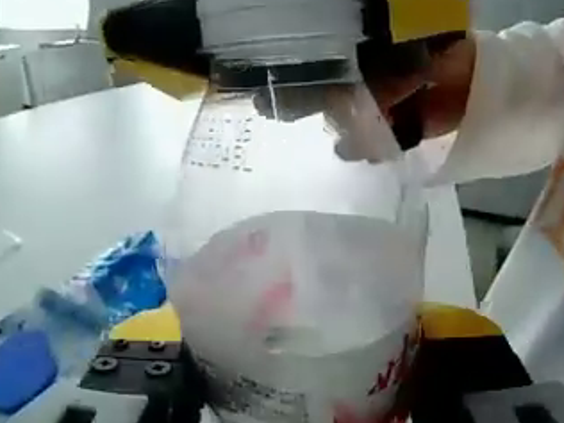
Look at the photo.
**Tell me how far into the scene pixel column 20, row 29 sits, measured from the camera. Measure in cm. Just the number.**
288.9

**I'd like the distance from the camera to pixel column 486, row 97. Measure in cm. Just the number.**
19.1

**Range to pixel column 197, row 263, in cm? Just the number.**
7.3

